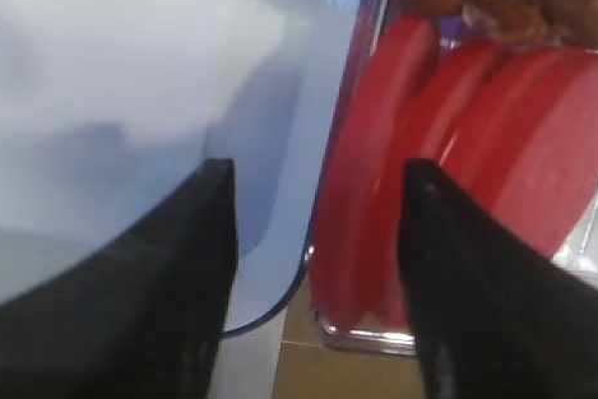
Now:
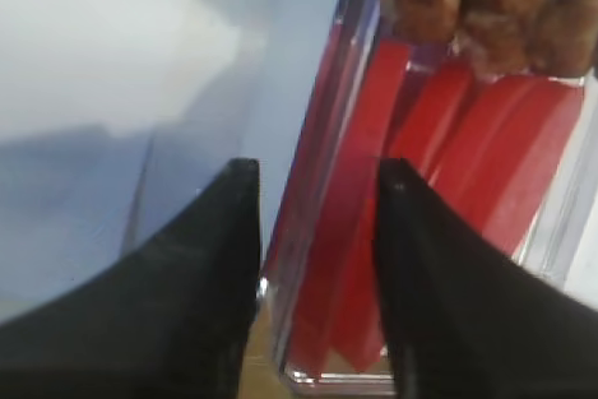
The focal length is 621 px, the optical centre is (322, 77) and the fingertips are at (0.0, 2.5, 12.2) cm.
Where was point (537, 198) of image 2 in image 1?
[591, 176]
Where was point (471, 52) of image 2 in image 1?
[484, 23]
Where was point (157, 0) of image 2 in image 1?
out of view
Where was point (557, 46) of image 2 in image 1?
[570, 13]
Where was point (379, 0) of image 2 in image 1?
out of view
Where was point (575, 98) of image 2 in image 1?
out of view
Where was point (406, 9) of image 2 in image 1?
out of view
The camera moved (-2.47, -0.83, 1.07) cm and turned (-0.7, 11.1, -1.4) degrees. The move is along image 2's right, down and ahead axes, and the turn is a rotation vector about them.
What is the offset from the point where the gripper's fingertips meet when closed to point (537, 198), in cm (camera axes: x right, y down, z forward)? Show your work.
Match in image 1: (591, 176)
Lens distortion: small
Without the rotation = (591, 176) rotated by (0.7, -11.1, 1.4) degrees = (455, 167)
Parallax in x = 455 - 537 = -82 px
Pixels from centre = 455 - 322 = 133 px
Depth = (focal length × move right - pixels from centre × move ahead) / parallax = (621 × (-2.47) - 133 × 1.07) / (-82) = (-1533.87 - 142.31) / (-82) = -1676.18 / (-82) = 20.4 cm
Right of the camera = (x - centre x) × depth / focal length = (537 - 322) × 20.4 / 621 = 7.1 cm
Down from the camera = (y - centre y) × depth / focal length = (198 - 77) × 20.4 / 621 = 4.0 cm
From the fingertips = (right, down, depth) - fingertips = (7.1, 4.0, 20.4) - (0.0, 2.5, 12.2) = (7.1, 1.5, 8.2) cm
Would the fingertips close on that exact spot? no
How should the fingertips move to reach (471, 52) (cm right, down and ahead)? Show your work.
Match in image 1: (484, 23)
Lens distortion: small
Without the rotation = (484, 23) rotated by (0.7, -11.1, 1.4) degrees = (362, 20)
Parallax in x = 362 - 471 = -109 px
Pixels from centre = 362 - 322 = 40 px
Depth = (focal length × move right - pixels from centre × move ahead) / parallax = (621 × (-2.47) - 40 × 1.07) / (-109) = (-1533.87 - 42.8) / (-109) = -1576.67 / (-109) = 14.5 cm
Right of the camera = (x - centre x) × depth / focal length = (471 - 322) × 14.5 / 621 = 3.5 cm
Down from the camera = (y - centre y) × depth / focal length = (52 - 77) × 14.5 / 621 = -0.6 cm
From the fingertips = (right, down, depth) - fingertips = (3.5, -0.6, 14.5) - (0.0, 2.5, 12.2) = (3.5, -3.1, 2.3) cm
Would the fingertips close on that exact spot? no
